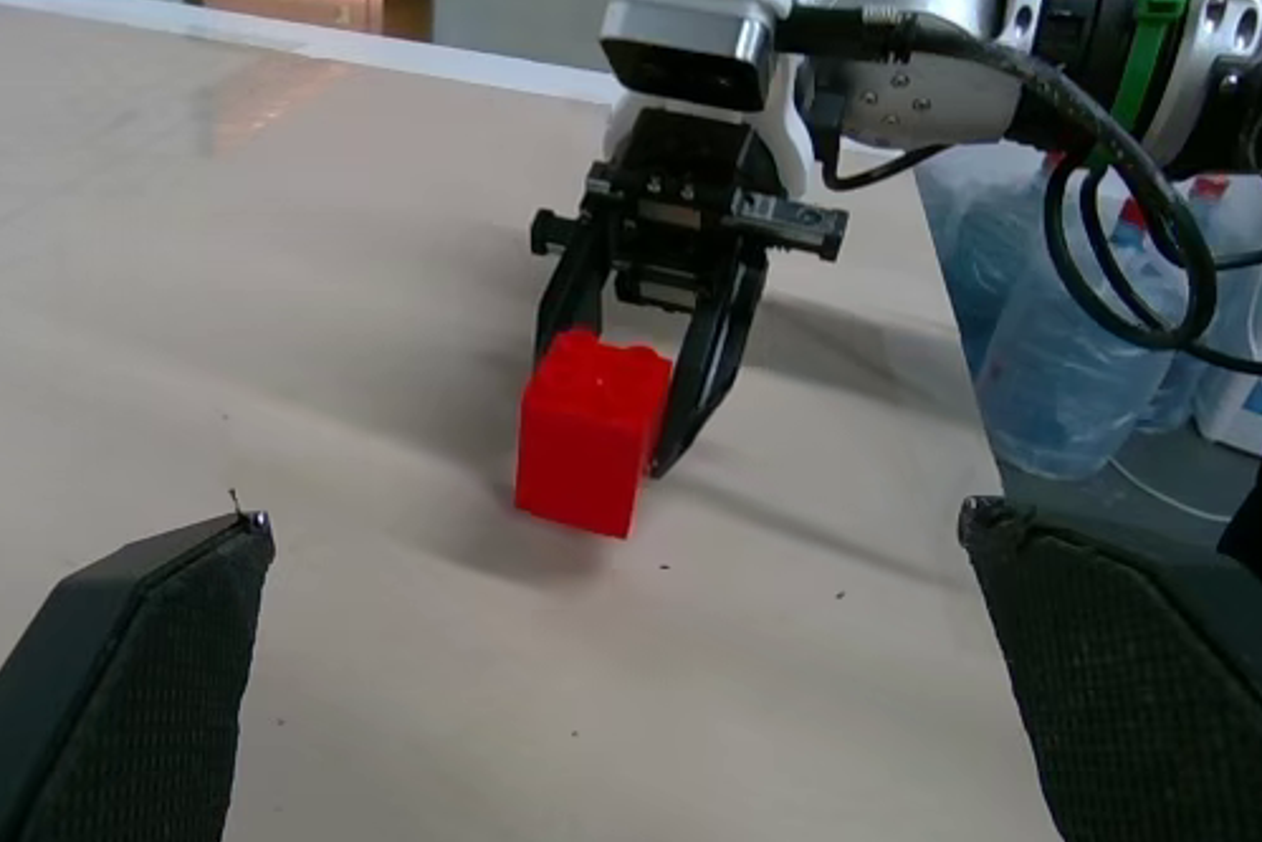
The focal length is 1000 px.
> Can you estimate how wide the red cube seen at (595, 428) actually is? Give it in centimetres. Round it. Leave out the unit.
3
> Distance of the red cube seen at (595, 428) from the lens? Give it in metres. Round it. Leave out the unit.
0.25
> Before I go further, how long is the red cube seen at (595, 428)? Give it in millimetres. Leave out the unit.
50
